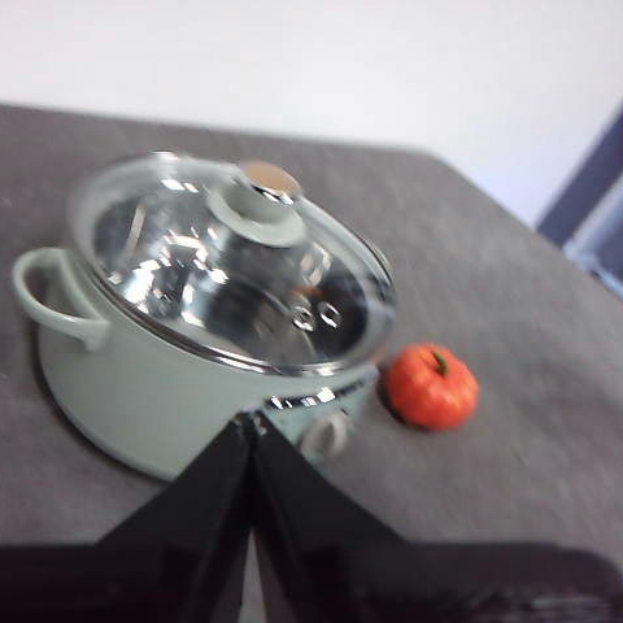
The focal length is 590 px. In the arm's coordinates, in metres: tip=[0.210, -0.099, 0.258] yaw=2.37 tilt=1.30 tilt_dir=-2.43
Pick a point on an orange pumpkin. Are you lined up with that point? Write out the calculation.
Orange pumpkin: at (431, 388)
Spot straight below the gripper: below the picture
Offset right in the picture ~ 0.234 m
Offset up in the picture ~ 0.285 m
Picture right, in the arm's axes = (cos(yaw), sin(yaw)) = (cos(2.37), sin(2.37)) = (-0.717, 0.697)
Picture up, in the arm's axes = (-sin(yaw), cos(yaw)) = (-0.697, -0.717)
Move = offset right * picture right + offset up * picture up = 0.234 * (-0.717, 0.697) + 0.285 * (-0.697, -0.717) = (-0.366, -0.041) m
Goal = tip + move = (0.210, -0.099) + (-0.366, -0.041) = (-0.156, -0.140) m
Distance to move = sqrt((-0.366)**2 + (-0.041)**2) = 0.368 m
Lined up (within 0.02 m)? 0.368 >= 0.02, so no
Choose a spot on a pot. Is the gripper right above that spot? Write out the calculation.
Pot: at (164, 240)
Spot straight below the gripper: below the picture
Offset right in the picture ~ -0.022 m
Offset up in the picture ~ 0.334 m
Picture right, in the arm's axes = (cos(yaw), sin(yaw)) = (cos(2.37), sin(2.37)) = (-0.717, 0.697)
Picture up, in the arm's axes = (-sin(yaw), cos(yaw)) = (-0.697, -0.717)
Move = offset right * picture right + offset up * picture up = -0.022 * (-0.717, 0.697) + 0.334 * (-0.697, -0.717) = (-0.217, -0.255) m
Goal = tip + move = (0.210, -0.099) + (-0.217, -0.255) = (-0.007, -0.354) m
Distance to move = sqrt((-0.217)**2 + (-0.255)**2) = 0.335 m
Lined up (within 0.02 m)? 0.335 >= 0.02, so no
